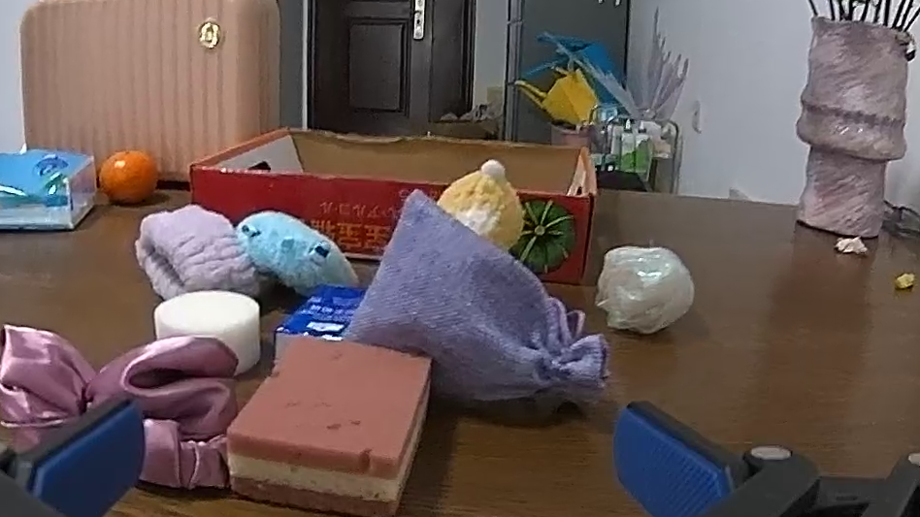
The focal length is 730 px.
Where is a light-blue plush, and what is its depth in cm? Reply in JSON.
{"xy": [295, 255], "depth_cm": 46.4}
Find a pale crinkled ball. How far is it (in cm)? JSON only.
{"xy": [647, 289], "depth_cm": 43.2}
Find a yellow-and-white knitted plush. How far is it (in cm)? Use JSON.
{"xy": [482, 202], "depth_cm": 43.7}
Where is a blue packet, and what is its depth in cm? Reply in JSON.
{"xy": [319, 313], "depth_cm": 41.5}
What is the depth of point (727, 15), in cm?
171.6
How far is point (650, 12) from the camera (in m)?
2.613
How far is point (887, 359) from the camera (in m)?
0.406
